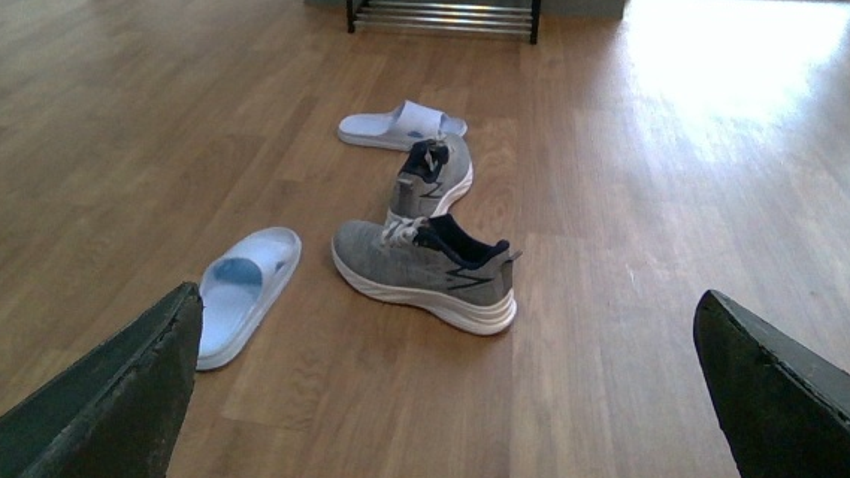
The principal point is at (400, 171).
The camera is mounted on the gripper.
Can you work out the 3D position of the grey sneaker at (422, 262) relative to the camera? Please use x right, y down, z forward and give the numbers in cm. (2.7, 11.3, 74.6)
